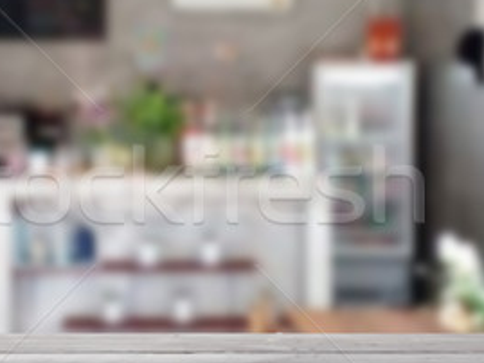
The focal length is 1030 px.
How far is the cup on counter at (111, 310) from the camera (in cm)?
371.9
